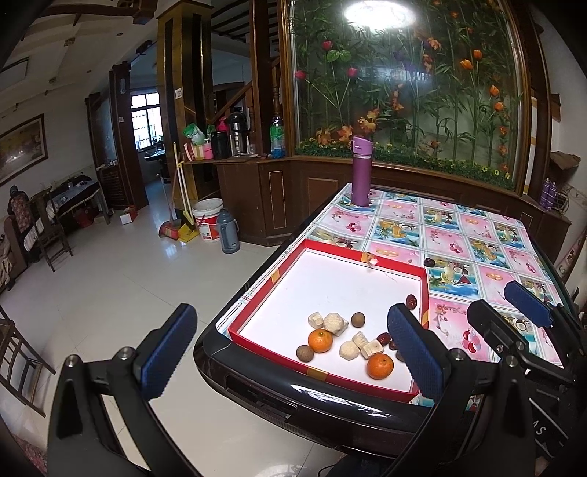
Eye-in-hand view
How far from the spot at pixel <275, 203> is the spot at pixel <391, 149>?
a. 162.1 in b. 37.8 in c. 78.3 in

b

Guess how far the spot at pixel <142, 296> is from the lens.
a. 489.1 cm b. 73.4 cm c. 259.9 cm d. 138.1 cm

d

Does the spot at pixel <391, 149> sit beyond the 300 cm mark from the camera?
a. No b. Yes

a

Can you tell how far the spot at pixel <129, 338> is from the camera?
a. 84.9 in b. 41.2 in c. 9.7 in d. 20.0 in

b

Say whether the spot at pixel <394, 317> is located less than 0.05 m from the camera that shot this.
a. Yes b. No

b

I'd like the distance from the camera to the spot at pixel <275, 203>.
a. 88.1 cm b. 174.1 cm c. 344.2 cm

b

